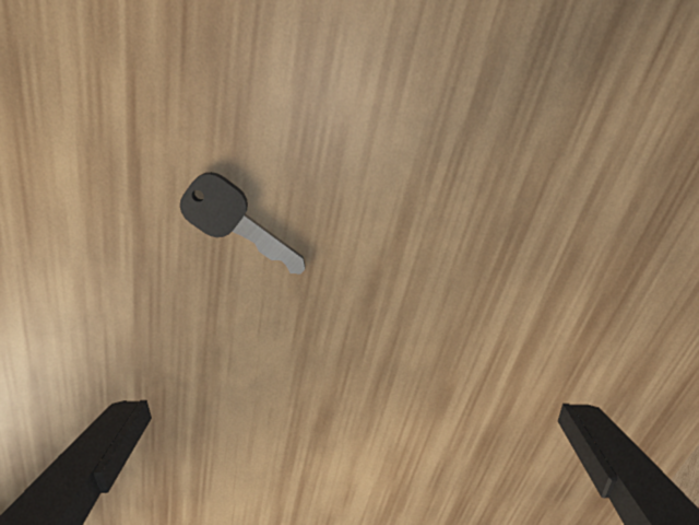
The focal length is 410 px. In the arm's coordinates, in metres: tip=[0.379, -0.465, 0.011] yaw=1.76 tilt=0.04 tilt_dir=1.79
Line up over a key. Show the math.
Key: at (232, 217)
Spot straight below the gripper: (348, 302)
Error right in the image ≈ -0.039 m
Error up in the image ≈ 0.036 m
Image right, in the arm's axes = (cos(yaw), sin(yaw)) = (cos(1.76), sin(1.76)) = (-0.188, 0.982)
Image up, in the arm's axes = (-sin(yaw), cos(yaw)) = (-0.982, -0.188)
Move = error right × image right + error up × image up = -0.039 × (-0.188, 0.982) + 0.036 × (-0.982, -0.188) = (-0.028, -0.045) m
Target = tip + move = (0.379, -0.465) + (-0.028, -0.045) = (0.351, -0.510) m
Length of the move = √((-0.028)² + (-0.045)²) = 0.053 m
Already lined up (within 0.02 m)? 0.053 ≥ 0.02, so no
